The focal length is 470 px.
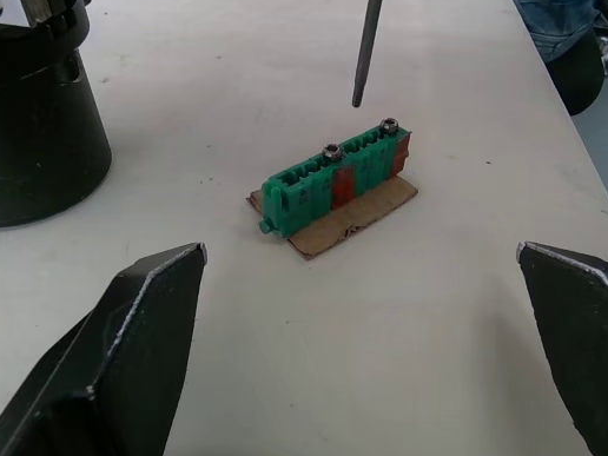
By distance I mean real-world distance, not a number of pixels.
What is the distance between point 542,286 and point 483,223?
40 mm

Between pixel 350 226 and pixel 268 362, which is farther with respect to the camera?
pixel 350 226

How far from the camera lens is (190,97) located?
171 millimetres

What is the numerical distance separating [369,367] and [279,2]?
20.5cm

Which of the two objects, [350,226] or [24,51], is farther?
[350,226]

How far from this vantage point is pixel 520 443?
0.08 m

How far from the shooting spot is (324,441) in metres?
0.09

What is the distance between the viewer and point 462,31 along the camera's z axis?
22.2 centimetres

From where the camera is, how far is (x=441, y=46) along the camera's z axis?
0.21m

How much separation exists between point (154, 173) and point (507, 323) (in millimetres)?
104

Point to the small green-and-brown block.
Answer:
(332,177)

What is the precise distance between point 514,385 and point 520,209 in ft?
0.19

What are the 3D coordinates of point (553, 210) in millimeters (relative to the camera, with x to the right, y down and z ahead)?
(72, -5, 131)

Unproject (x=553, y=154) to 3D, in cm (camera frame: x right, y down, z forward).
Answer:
(8.2, -2.4, 15.0)

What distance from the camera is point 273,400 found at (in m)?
0.09

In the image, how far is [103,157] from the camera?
13.5cm

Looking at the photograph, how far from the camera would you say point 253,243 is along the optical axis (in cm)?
12.2

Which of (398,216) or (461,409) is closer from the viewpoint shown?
(461,409)
